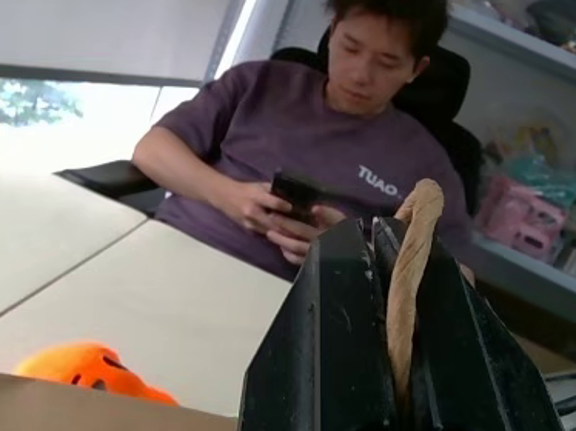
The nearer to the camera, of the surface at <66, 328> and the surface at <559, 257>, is the surface at <66, 328>.
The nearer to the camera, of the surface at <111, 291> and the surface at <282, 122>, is the surface at <111, 291>.
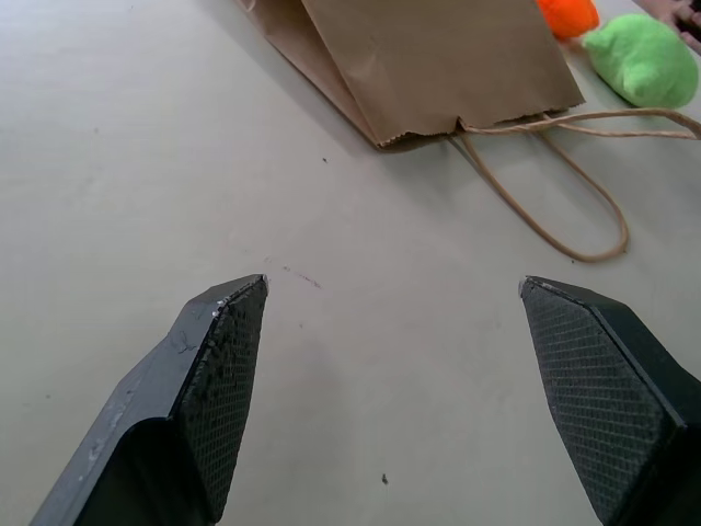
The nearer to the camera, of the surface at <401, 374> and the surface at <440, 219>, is the surface at <401, 374>.
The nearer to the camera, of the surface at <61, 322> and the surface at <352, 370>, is the surface at <61, 322>.
